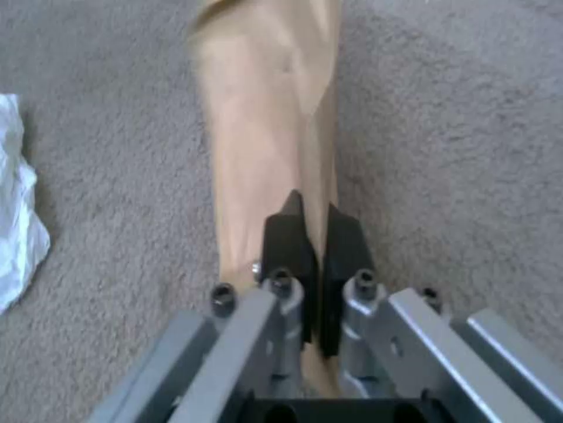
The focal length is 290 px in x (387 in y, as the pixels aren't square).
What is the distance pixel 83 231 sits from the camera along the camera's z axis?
6.53 inches

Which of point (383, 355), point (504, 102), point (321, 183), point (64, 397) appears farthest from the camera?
point (504, 102)

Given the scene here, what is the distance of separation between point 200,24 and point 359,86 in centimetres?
10.9

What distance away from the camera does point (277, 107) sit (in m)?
0.164

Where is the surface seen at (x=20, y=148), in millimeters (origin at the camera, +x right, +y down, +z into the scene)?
(-168, -32, 183)

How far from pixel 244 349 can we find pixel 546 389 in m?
0.068

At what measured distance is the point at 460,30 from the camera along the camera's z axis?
0.192 m

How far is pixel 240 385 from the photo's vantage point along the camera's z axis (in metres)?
0.064

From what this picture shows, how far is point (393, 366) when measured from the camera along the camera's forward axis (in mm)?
82

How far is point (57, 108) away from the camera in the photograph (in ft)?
0.659

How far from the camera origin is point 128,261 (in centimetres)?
15.7

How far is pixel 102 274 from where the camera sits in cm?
15.6

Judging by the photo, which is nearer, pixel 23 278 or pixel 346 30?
pixel 23 278

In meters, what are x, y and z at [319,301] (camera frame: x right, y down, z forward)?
(0.013, 0.024, 0.104)

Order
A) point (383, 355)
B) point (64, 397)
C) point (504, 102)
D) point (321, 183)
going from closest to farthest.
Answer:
point (383, 355) → point (321, 183) → point (64, 397) → point (504, 102)

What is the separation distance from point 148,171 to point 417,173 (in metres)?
0.160

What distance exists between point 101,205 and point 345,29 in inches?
7.12

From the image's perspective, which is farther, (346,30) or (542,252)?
(346,30)

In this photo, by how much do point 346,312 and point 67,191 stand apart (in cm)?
17.8

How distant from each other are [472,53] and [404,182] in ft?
0.290

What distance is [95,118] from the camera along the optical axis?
0.638ft

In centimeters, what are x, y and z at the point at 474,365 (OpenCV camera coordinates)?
(4.3, 2.5, 6.4)

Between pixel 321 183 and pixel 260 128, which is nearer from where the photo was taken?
pixel 321 183
